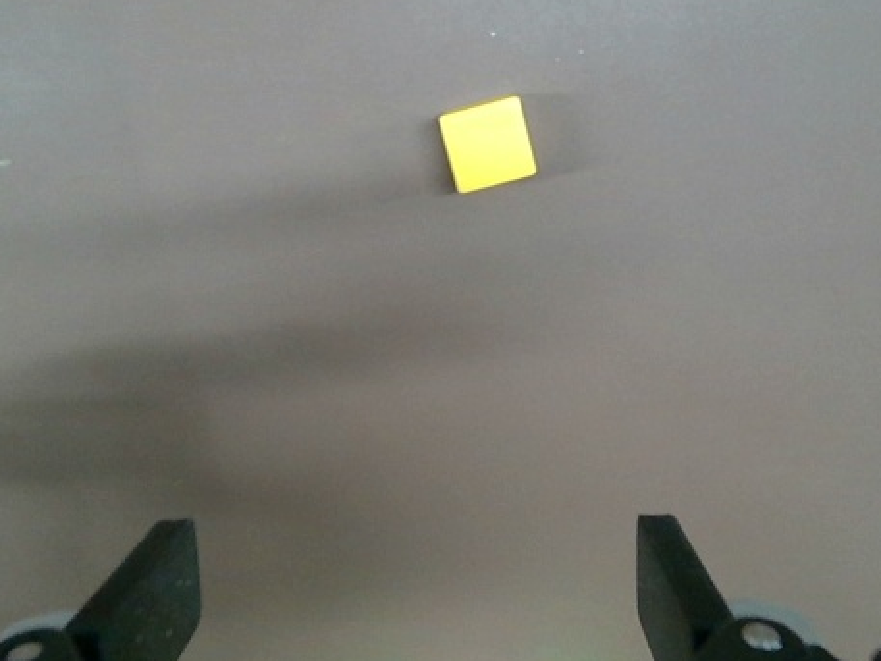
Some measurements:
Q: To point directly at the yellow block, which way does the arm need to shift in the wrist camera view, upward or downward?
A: up
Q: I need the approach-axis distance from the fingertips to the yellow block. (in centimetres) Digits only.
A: 30.5
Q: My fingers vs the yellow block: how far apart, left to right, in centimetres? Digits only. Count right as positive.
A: +2.5
